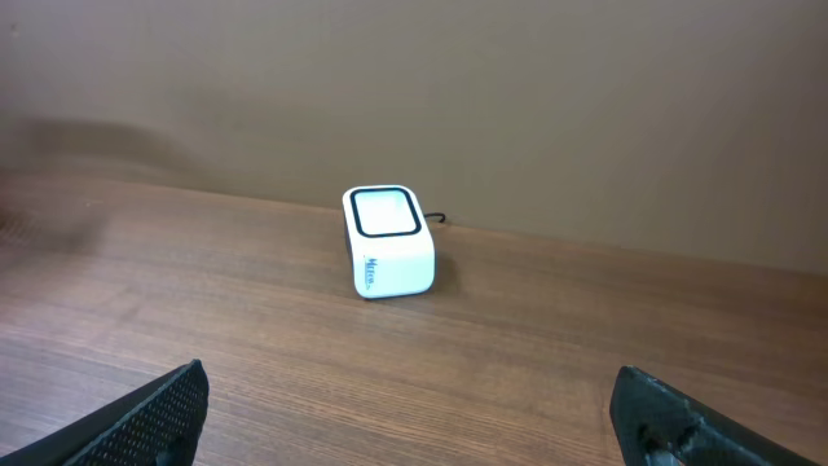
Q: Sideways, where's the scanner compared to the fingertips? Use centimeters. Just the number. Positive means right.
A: -2.7
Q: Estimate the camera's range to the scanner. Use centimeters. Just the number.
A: 44.6
